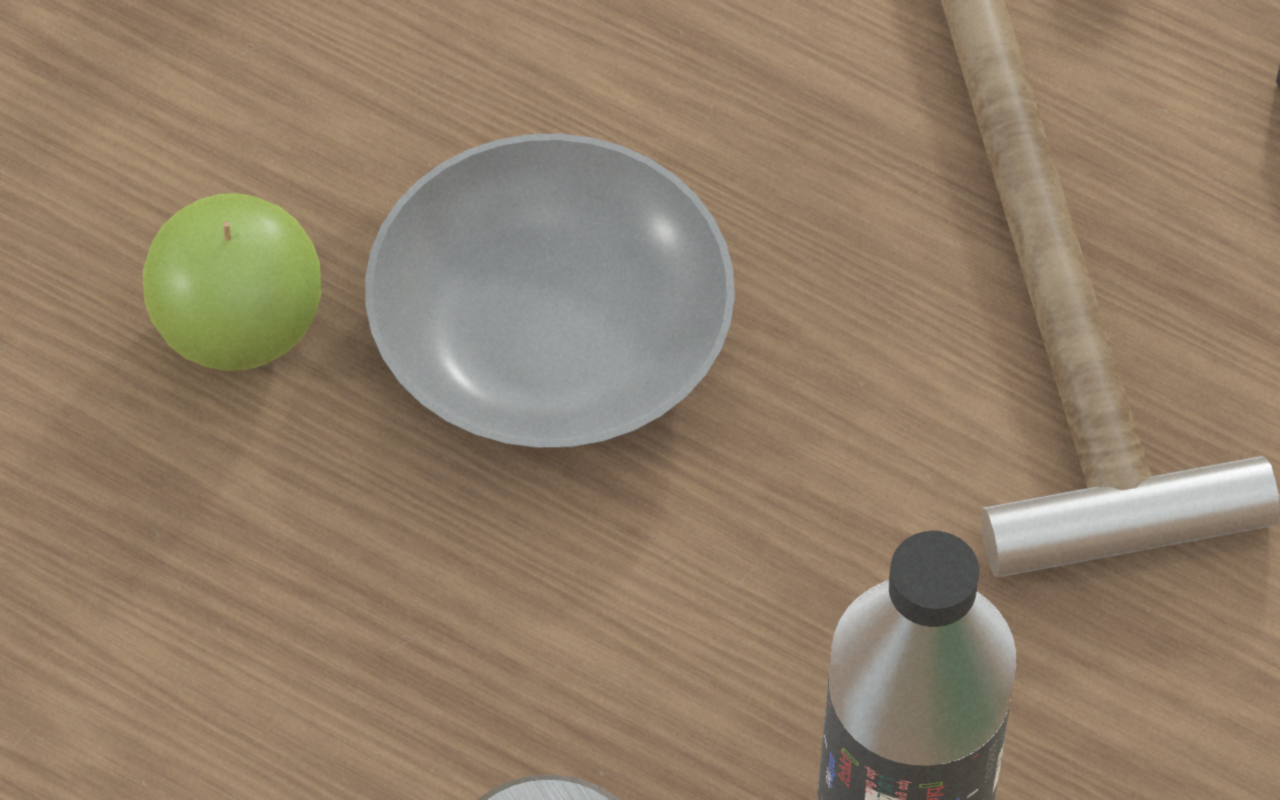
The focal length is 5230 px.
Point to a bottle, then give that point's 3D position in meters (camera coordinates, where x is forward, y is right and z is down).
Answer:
(919, 683), at (1.781, 0.095, 0.097)

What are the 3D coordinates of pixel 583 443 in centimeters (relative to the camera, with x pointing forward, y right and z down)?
(198.2, -2.1, 1.6)

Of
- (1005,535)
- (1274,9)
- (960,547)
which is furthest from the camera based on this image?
(1274,9)

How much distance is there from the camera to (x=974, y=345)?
6.702ft

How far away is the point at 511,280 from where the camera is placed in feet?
6.727

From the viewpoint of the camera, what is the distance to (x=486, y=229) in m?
2.057

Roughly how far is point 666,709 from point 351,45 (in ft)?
1.068

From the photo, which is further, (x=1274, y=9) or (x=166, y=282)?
(x=1274, y=9)

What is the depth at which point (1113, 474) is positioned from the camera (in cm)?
198.5

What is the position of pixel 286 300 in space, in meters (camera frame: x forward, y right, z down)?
(1.992, -0.135, -0.038)

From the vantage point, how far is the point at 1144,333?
6.714ft

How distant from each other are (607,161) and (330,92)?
0.124 meters

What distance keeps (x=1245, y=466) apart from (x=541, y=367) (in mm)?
274

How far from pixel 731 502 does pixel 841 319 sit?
0.094 meters

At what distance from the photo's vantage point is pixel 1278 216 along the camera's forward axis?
2075 mm

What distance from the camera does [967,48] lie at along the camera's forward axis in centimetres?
208.9

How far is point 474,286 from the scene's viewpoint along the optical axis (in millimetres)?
2049
